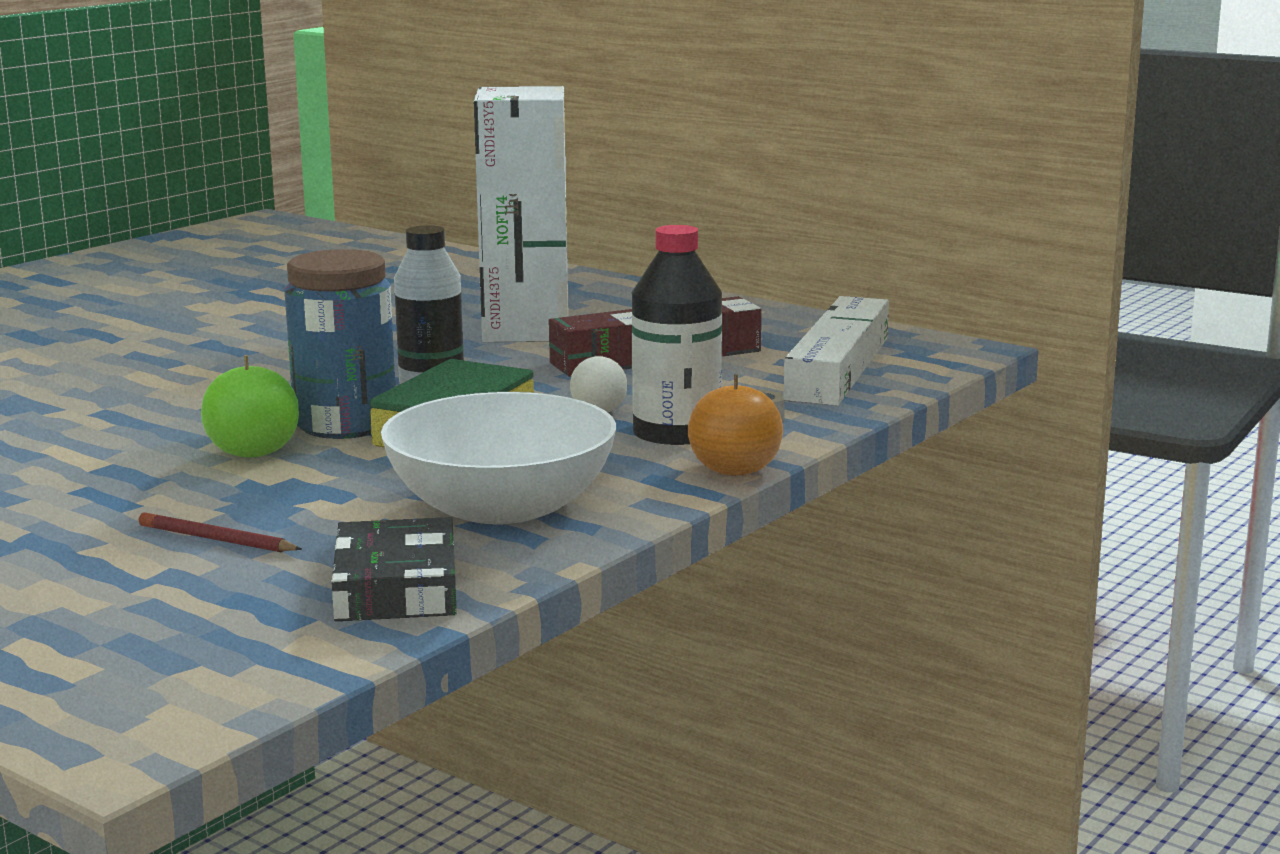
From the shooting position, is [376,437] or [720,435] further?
[376,437]

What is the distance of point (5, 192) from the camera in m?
1.821

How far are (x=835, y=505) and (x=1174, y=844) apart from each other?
674 millimetres

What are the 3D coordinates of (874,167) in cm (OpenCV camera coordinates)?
(21.9, -24.3, 173.3)

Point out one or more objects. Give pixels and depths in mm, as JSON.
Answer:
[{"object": "bowl", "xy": [499, 443], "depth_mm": 1256}]

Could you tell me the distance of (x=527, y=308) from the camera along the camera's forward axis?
156.1cm

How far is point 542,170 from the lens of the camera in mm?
1524

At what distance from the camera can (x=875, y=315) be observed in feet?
4.963

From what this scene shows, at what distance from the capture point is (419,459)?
1.133 metres

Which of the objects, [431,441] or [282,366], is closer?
[431,441]

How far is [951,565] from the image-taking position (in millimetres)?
1796

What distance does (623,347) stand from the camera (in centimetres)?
148.6

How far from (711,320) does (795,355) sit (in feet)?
0.419

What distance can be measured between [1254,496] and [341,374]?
1604mm

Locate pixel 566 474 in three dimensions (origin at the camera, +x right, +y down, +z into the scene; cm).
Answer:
(-4.5, 2.9, 113.9)

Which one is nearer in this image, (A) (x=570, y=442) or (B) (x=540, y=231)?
(A) (x=570, y=442)

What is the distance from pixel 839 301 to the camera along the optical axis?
5.103ft
